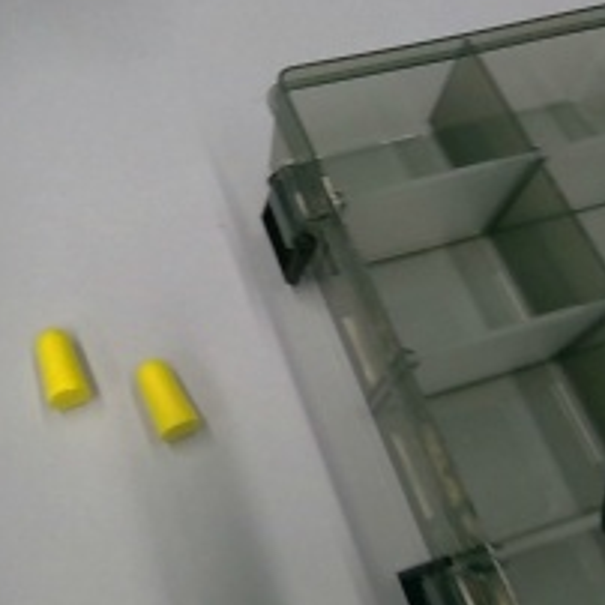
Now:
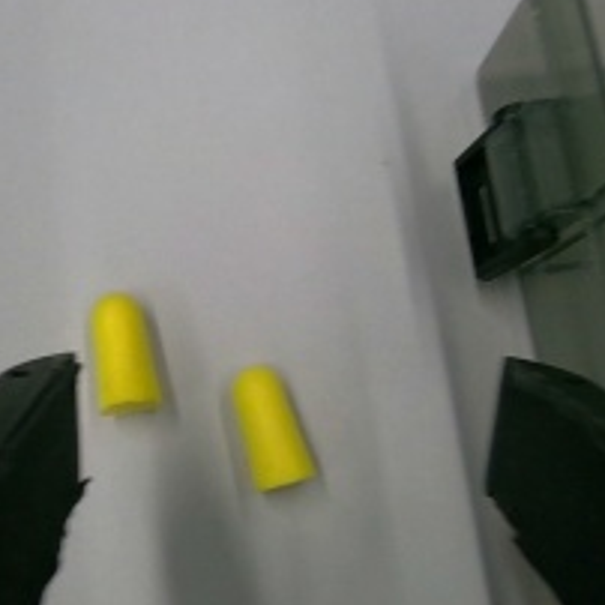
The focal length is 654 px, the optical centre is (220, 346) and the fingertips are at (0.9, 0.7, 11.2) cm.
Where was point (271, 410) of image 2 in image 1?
[162, 380]
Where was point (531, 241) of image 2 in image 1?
[301, 248]
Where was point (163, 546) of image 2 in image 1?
[102, 491]
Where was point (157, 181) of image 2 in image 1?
[71, 255]
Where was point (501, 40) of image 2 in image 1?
[272, 142]
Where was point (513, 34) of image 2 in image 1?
[273, 136]
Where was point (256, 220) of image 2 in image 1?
[140, 271]
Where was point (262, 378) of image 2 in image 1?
[155, 367]
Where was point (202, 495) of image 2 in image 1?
[125, 451]
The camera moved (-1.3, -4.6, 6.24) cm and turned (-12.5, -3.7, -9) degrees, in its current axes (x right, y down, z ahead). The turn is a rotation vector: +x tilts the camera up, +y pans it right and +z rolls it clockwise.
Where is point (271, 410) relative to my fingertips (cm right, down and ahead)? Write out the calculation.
Same point in image 1: (162, 380)
Lens distortion: small
Corrected for the turn = (162, 380) rotated by (12.5, 3.7, 9) degrees = (211, 231)
Disparity in y = 231 - 410 = -179 px
Pixels from centre = 231 - 346 = -115 px
Depth = (focal length × move down - pixels from centre × move ahead) / disparity = (654 × (-4.6) - (-115) × 6.24) / (-179) = (-3008.4 - (-717.6)) / (-179) = -2290.8 / (-179) = 12.8 cm
Right of the camera = (x - centre x) × depth / focal length = (271 - 220) × 12.8 / 654 = 1.0 cm
Down from the camera = (y - centre y) × depth / focal length = (410 - 346) × 12.8 / 654 = 1.3 cm
Offset = (right, down, depth) - fingertips = (1.0, 1.3, 12.8) - (0.9, 0.7, 11.2) = (0.1, 0.6, 1.6) cm
Would closing now pinch that exact spot? maybe
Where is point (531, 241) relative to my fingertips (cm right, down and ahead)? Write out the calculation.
Same point in image 1: (301, 248)
Lens distortion: small
Corrected for the turn = (301, 248) rotated by (12.5, 3.7, 9) degrees = (377, 112)
Disparity in x = 377 - 531 = -154 px
Pixels from centre = 377 - 220 = 157 px
Depth = (focal length × move right - pixels from centre × move ahead) / disparity = (654 × (-1.3) - 157 × 6.24) / (-154) = (-850.2 - 979.68) / (-154) = -1829.88 / (-154) = 11.9 cm
Right of the camera = (x - centre x) × depth / focal length = (531 - 220) × 11.9 / 654 = 5.7 cm
Down from the camera = (y - centre y) × depth / focal length = (241 - 346) × 11.9 / 654 = -1.9 cm
Offset = (right, down, depth) - fingertips = (5.7, -1.9, 11.9) - (0.9, 0.7, 11.2) = (4.8, -2.6, 0.7) cm
Would closing now pinch that exact spot? no
